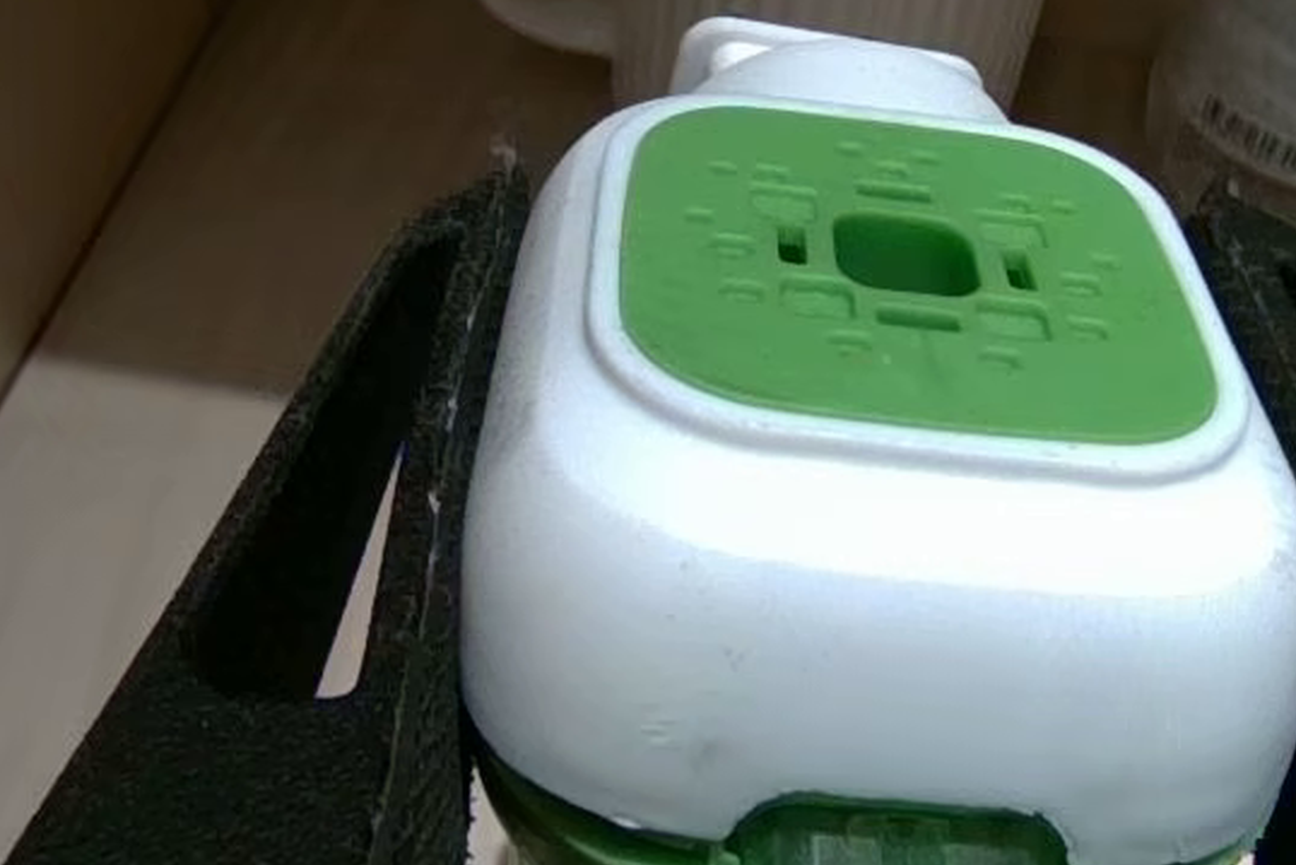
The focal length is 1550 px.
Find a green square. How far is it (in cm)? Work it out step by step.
Pixel: (882, 271)
Opposite edges: (622, 240), (1191, 309)
Span in pixels = √((1191 - 622)² + (309 - 240)²) = 573 px
Physical span ≈ 3.5 cm
Distance = focal length · physical span / span in pixels = 1550 · 3.5 / 573 = 9.5 cm
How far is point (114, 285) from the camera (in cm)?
31.0
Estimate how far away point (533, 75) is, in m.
0.358
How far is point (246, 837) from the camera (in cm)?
7.3
